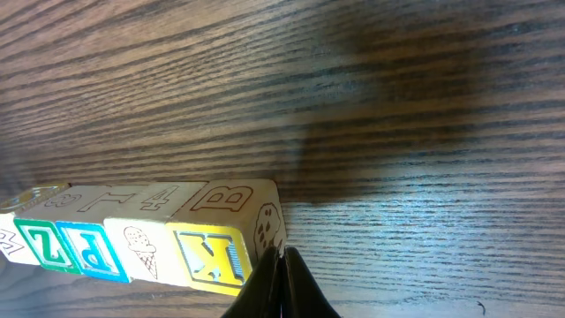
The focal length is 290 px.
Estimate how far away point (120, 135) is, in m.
0.126
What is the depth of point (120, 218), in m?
0.100
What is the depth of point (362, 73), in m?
0.084
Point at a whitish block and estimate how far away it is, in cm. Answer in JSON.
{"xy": [136, 230], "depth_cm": 9.8}
